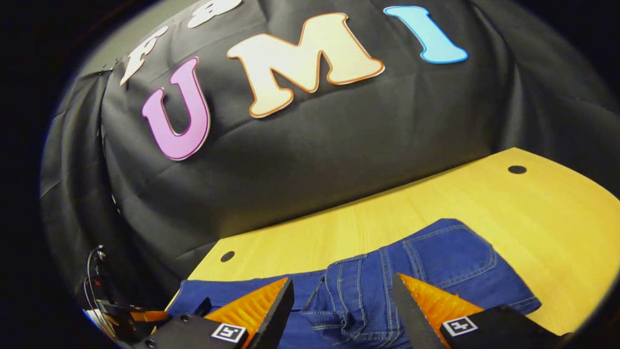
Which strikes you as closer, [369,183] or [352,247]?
[352,247]

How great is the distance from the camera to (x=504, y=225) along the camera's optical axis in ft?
0.667

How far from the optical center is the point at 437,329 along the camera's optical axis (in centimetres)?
4.8

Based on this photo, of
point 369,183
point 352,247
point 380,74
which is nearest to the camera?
point 352,247

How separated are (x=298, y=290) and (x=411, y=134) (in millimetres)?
465

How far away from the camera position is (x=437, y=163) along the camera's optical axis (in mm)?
467

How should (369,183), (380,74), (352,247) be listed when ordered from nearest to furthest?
(352,247)
(380,74)
(369,183)

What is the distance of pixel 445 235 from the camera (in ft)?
0.735

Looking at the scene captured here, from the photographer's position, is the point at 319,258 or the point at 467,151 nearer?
the point at 319,258

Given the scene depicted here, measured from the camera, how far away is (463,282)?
0.449 ft

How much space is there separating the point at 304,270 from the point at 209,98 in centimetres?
53.3

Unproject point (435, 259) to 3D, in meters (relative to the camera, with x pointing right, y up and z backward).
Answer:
(0.156, -0.120, -0.193)

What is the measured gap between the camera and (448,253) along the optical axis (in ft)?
0.625

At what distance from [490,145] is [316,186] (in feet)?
1.896

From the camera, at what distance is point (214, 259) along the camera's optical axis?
0.505 m

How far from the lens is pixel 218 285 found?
0.348 m

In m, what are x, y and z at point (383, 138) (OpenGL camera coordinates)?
(0.177, 0.103, -0.458)

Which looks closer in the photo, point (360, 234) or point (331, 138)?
point (360, 234)

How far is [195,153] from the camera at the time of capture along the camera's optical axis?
51.4 centimetres

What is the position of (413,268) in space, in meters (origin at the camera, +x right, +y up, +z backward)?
(0.125, -0.130, -0.195)

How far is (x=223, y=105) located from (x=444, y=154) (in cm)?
61.5

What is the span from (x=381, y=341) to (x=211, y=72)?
709 millimetres

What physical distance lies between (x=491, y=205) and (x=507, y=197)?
0.185 feet
